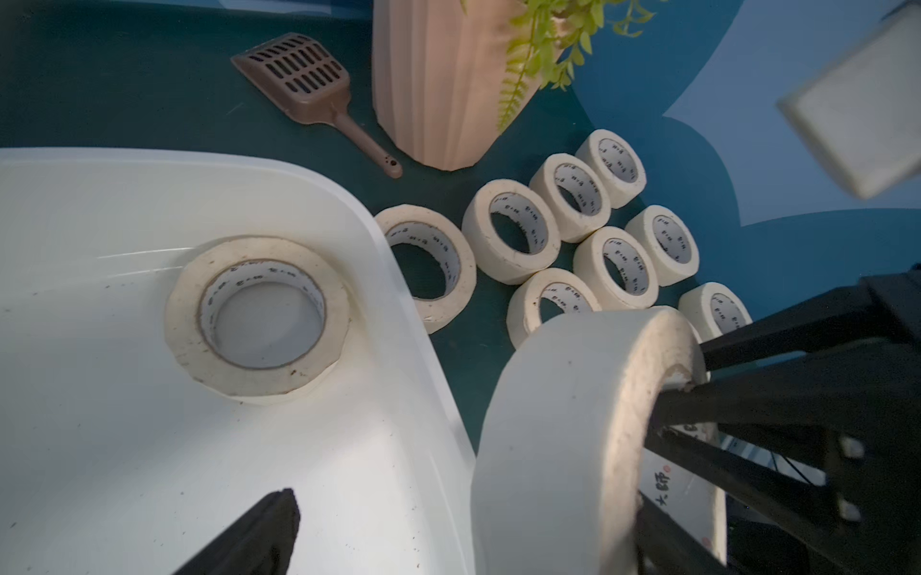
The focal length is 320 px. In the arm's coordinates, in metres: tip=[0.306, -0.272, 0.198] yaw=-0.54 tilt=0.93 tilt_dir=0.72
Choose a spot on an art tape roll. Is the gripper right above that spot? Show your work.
Art tape roll: at (244, 262)
Spot straight below the gripper: (367, 458)
Offset right in the picture ≈ -0.103 m
Offset up in the picture ≈ 0.121 m
Picture right, in the arm's axes = (cos(yaw), sin(yaw)) = (cos(-0.54), sin(-0.54)) = (0.858, -0.514)
Picture up, in the arm's axes = (-sin(yaw), cos(yaw)) = (0.514, 0.858)
Move = offset right * picture right + offset up * picture up = -0.103 * (0.858, -0.514) + 0.121 * (0.514, 0.858) = (-0.026, 0.157) m
Target = tip + move = (0.306, -0.272) + (-0.026, 0.157) = (0.280, -0.115) m
Length of the move = sqrt((-0.026)^2 + 0.157^2) = 0.159 m
Lined up (within 0.02 m)? 0.159 >= 0.02, so no
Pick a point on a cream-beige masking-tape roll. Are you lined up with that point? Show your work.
Cream-beige masking-tape roll: at (564, 176)
Spot straight below the gripper: (367, 458)
Offset right in the picture ≈ 0.227 m
Offset up in the picture ≈ 0.320 m
Picture right, in the arm's axes = (cos(yaw), sin(yaw)) = (cos(-0.54), sin(-0.54)) = (0.858, -0.514)
Picture up, in the arm's axes = (-sin(yaw), cos(yaw)) = (0.514, 0.858)
Move = offset right * picture right + offset up * picture up = 0.227 * (0.858, -0.514) + 0.320 * (0.514, 0.858) = (0.359, 0.158) m
Target = tip + move = (0.306, -0.272) + (0.359, 0.158) = (0.665, -0.114) m
Length of the move = sqrt(0.359^2 + 0.158^2) = 0.392 m
Lined up (within 0.02 m)? 0.392 >= 0.02, so no
